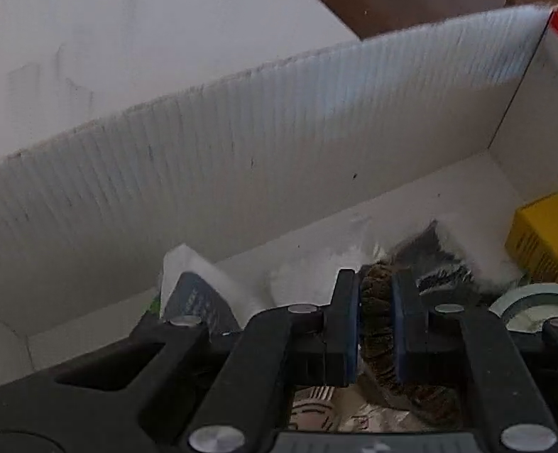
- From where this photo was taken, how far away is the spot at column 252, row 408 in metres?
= 0.071
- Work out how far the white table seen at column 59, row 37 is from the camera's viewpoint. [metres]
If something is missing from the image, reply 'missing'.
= 0.334
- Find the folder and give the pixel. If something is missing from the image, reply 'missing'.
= missing
